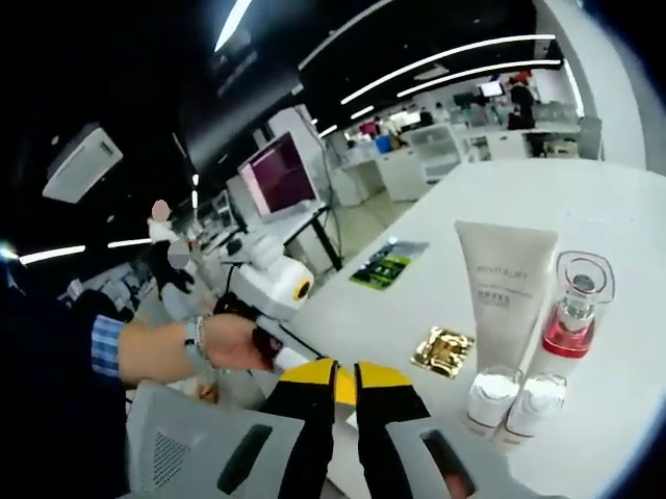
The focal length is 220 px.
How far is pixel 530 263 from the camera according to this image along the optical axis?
3.30 inches

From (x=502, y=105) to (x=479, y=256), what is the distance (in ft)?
11.44

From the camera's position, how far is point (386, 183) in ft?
9.67

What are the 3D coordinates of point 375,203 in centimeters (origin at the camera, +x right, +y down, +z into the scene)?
(47.2, -94.7, 356.2)

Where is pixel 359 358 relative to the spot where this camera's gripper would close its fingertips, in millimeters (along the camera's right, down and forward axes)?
(7, 85, 165)

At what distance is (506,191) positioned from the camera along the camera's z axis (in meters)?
0.51

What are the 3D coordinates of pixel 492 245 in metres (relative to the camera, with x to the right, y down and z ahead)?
(0.078, -0.008, 0.099)

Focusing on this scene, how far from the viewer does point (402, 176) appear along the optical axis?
2.69 meters

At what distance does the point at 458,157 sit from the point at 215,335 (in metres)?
2.02

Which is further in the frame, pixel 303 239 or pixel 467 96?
pixel 467 96

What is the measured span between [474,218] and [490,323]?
1.405 feet

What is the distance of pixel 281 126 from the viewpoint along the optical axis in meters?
3.43

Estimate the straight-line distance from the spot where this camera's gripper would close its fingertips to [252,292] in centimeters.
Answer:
12.8

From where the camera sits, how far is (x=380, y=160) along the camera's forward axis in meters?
2.76

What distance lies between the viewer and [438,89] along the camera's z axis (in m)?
3.43

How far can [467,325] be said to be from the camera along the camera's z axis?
9.99 inches

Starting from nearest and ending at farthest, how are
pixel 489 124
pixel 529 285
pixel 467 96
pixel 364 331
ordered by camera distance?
pixel 529 285 → pixel 364 331 → pixel 489 124 → pixel 467 96

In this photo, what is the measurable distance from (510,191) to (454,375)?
0.57 metres

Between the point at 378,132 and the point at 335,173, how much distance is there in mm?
1701

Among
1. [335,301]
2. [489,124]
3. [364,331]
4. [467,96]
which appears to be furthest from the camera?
[467,96]

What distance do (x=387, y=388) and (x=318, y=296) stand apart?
15.85 inches

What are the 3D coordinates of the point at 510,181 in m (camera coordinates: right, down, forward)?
(0.547, -0.264, 0.552)

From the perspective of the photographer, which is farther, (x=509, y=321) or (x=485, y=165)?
(x=485, y=165)

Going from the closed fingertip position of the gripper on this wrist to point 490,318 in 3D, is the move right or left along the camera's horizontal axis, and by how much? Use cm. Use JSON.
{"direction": "right", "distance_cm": 8.4}

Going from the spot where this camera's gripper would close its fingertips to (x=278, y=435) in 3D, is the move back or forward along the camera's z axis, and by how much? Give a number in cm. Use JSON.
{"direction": "back", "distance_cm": 7.8}

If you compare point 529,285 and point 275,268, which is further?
point 275,268

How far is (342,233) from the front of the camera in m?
3.00
